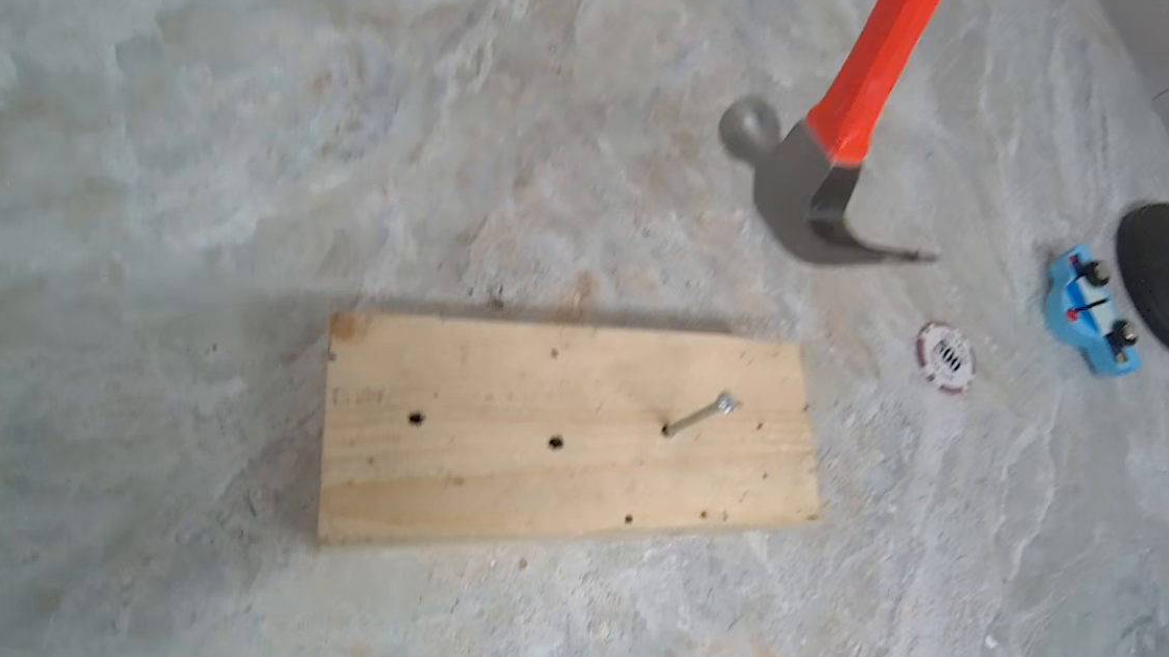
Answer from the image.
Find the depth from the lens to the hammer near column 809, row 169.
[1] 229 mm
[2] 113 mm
[1]
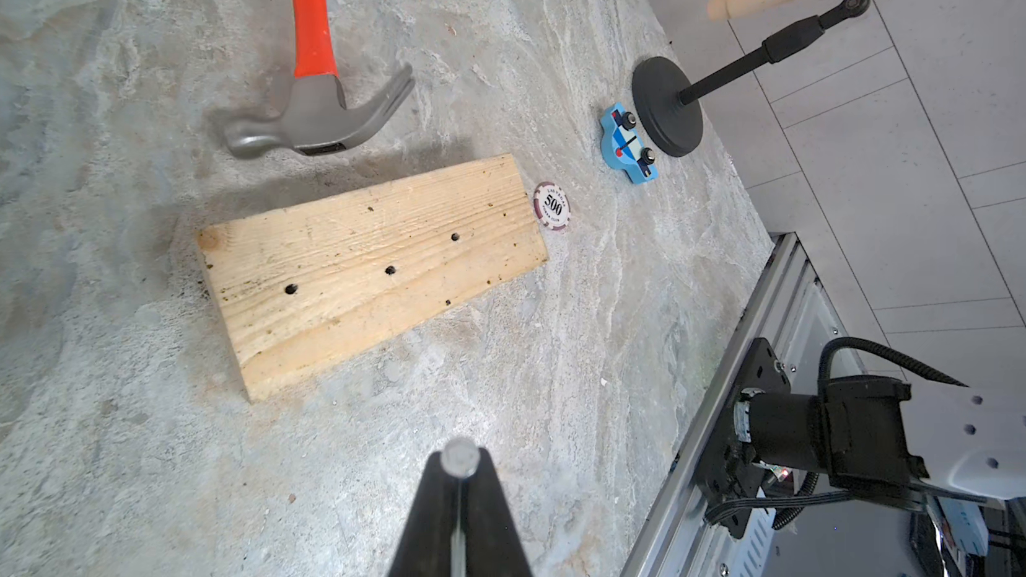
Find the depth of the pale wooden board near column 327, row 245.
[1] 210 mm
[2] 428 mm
[1]
